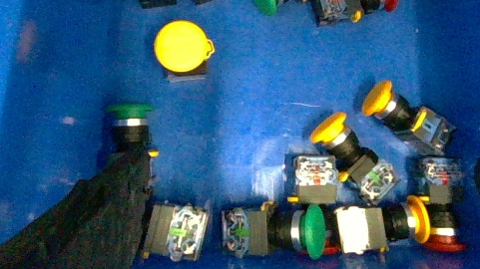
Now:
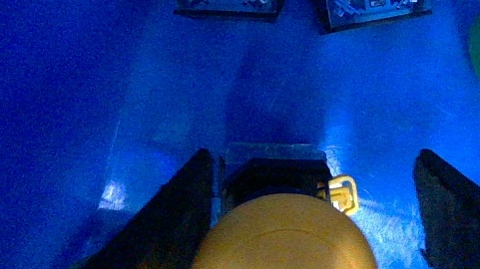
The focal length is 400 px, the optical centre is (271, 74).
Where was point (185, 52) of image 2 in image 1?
[141, 22]
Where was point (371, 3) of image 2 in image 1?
out of view
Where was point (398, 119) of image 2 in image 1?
[234, 33]
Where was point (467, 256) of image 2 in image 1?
on the gripper
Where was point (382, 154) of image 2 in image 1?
[231, 48]
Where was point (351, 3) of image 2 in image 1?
out of view
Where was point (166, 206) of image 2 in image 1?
on the gripper
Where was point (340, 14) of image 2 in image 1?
out of view
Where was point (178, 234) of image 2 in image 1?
on the gripper
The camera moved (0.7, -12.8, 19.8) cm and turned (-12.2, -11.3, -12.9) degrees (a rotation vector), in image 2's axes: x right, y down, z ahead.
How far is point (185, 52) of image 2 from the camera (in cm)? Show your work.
Same point in image 1: (141, 22)
Lens distortion: small
With the camera's turn undone = (141, 22) rotated by (12.2, 11.3, 12.9) degrees = (243, -84)
Disparity in y = -84 - 52 = -136 px
Pixels from centre = -84 - 74 = -158 px
Depth = (focal length × move down - pixels from centre × move ahead) / disparity = (400 × (-12.8) - (-158) × 19.8) / (-136) = (-5120 - (-3128.4)) / (-136) = -1991.6 / (-136) = 14.6 cm
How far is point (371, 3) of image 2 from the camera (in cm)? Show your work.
Same point in image 1: out of view, so can't triangulate
Depth ≈ 11.9 cm
